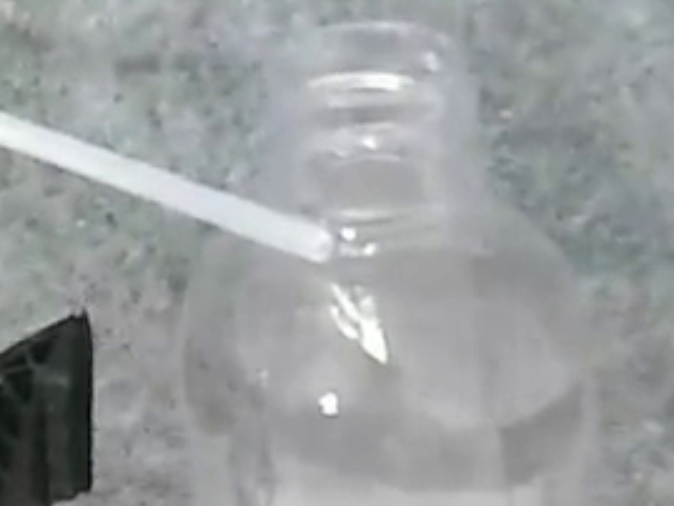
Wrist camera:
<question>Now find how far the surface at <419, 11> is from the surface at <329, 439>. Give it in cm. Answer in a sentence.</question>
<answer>The vector from the surface at <329, 439> to the surface at <419, 11> has a length of 5.8 centimeters.</answer>
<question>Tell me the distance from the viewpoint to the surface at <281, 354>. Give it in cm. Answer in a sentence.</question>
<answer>Along the camera's viewing axis, the surface at <281, 354> is 14.3 centimeters out.</answer>
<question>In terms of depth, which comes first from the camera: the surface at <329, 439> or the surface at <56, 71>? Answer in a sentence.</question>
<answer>The nearer to the camera, of the surface at <329, 439> and the surface at <56, 71>, is the surface at <56, 71>.</answer>
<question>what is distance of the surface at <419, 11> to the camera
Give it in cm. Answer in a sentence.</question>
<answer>The photo places the surface at <419, 11> at a depth of 12.3 centimeters.</answer>
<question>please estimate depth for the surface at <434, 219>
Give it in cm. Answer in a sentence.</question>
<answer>In this image, the depth of the surface at <434, 219> is roughly 13.5 centimeters.</answer>
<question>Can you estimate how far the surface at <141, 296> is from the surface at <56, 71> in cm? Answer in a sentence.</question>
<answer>A string stretched from the surface at <56, 71> to the surface at <141, 296> would measure 3.1 centimeters.</answer>
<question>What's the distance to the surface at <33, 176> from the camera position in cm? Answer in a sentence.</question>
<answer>The distance between the lens and the surface at <33, 176> is 12.9 centimeters.</answer>
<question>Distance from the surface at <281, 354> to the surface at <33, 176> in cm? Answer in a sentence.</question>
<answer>distance from the surface at <33, 176> to the surface at <281, 354> is roughly 3.8 centimeters</answer>
